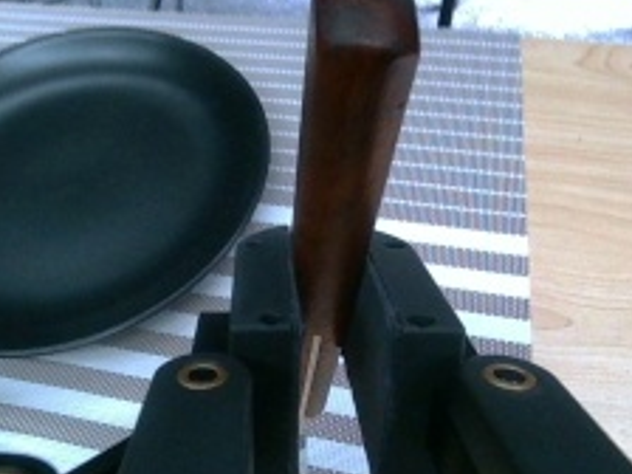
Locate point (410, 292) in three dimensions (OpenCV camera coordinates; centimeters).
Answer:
(1.3, 0.8, 8.6)

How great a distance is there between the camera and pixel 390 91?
66 millimetres

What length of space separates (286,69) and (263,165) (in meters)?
0.102

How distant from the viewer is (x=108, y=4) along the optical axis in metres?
1.466

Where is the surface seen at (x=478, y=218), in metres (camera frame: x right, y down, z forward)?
(0.078, -0.009, 0.306)

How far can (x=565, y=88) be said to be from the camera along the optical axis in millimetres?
356

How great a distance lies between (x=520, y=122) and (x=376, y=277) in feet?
0.917

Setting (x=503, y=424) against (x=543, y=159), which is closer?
(x=503, y=424)

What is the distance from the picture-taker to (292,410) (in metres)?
0.080

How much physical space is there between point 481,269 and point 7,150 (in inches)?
10.10

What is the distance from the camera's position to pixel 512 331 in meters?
0.272

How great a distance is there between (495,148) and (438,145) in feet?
0.094

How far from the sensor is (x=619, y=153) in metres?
0.328

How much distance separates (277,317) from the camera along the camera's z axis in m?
0.079

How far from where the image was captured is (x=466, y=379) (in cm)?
7.2

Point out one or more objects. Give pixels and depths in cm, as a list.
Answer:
- black plate (55, 181): 31.5 cm

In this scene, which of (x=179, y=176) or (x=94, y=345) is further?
(x=179, y=176)
